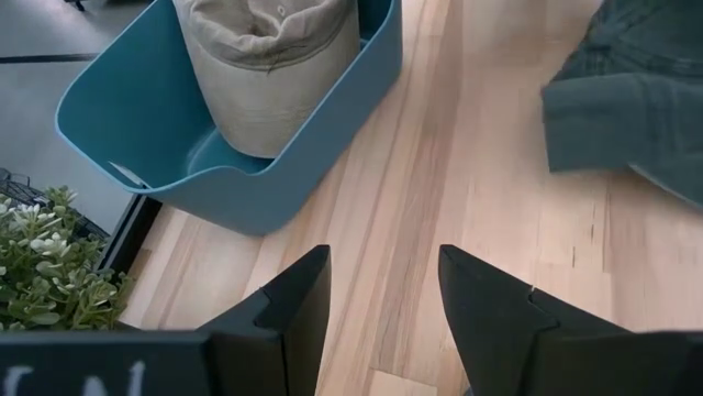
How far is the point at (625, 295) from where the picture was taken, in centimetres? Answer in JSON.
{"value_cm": 21.2}

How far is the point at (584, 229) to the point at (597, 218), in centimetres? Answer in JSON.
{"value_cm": 1.2}

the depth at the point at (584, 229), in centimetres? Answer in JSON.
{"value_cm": 23.5}

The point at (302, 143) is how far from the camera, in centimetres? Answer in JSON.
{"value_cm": 25.5}

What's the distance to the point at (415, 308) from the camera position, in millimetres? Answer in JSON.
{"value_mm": 242}

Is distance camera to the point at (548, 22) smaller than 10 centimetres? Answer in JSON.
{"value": false}

